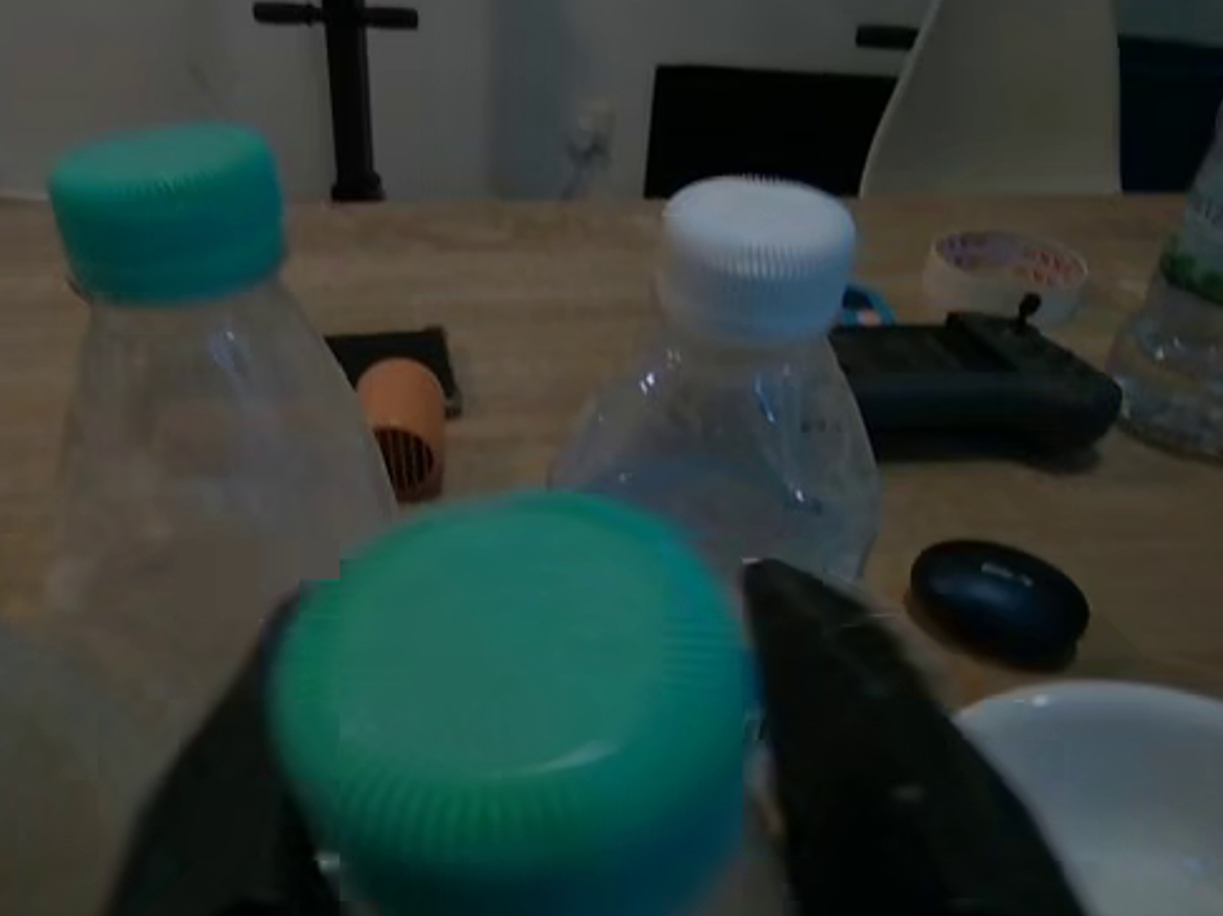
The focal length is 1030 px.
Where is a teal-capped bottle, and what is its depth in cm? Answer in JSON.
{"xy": [514, 698], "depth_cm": 7.0}
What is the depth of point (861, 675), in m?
0.074
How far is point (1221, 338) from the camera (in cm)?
46.7
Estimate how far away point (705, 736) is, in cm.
6.9
